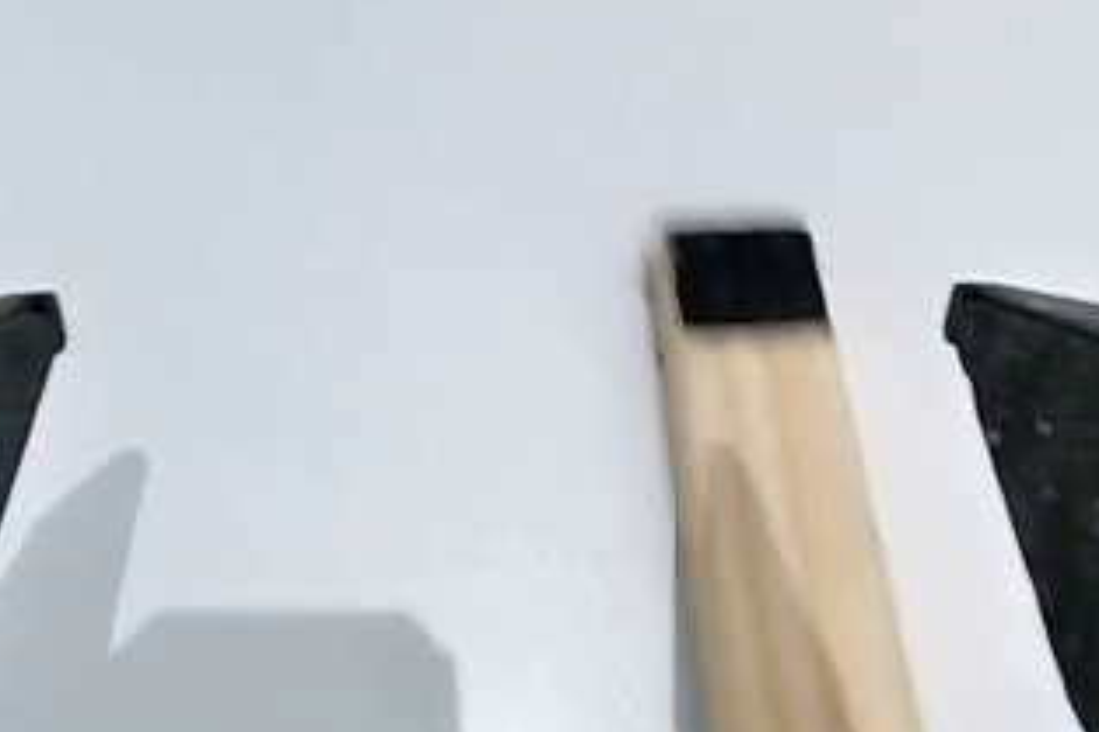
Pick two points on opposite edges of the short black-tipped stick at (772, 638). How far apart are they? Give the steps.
Real size: about 2.7 cm
Edges: (687, 656), (892, 614)
Size in pixels = sqrt((892 - 687)^2 + (656 - 614)^2) = 209 px
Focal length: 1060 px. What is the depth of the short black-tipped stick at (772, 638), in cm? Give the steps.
Depth = focal length * real size / size in pixels = 1060 * 2.7 / 209 = 13.7 cm
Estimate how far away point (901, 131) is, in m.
0.184
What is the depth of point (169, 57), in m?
0.175
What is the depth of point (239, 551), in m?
0.142
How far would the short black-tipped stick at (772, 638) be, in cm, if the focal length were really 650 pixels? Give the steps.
Depth = focal length * real size / size in pixels = 650 * 2.7 / 209 = 8.4 cm
